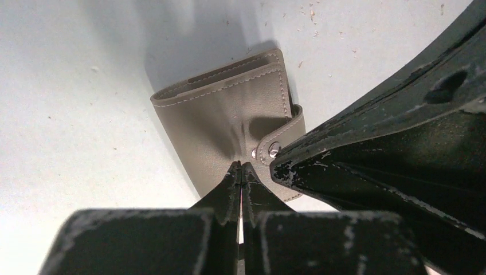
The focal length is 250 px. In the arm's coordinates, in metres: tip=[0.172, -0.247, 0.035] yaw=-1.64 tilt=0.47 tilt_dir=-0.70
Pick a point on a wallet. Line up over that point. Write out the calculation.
Wallet: at (230, 117)
Going straight down, the gripper lands at: (230, 146)
Offset right in the image ~ -0.004 m
Offset up in the image ~ 0.031 m
Image right, in the arm's axes = (cos(yaw), sin(yaw)) = (cos(-1.64), sin(-1.64)) = (-0.069, -0.998)
Image up, in the arm's axes = (-sin(yaw), cos(yaw)) = (0.998, -0.069)
Move = offset right * image right + offset up * image up = -0.004 * (-0.069, -0.998) + 0.031 * (0.998, -0.069) = (0.031, 0.002) m
Goal = tip + move = (0.172, -0.247) + (0.031, 0.002) = (0.203, -0.245) m
Length of the move = sqrt(0.031**2 + 0.002**2) = 0.031 m
Already lined up (within 0.02 m)? 0.031 >= 0.02, so no
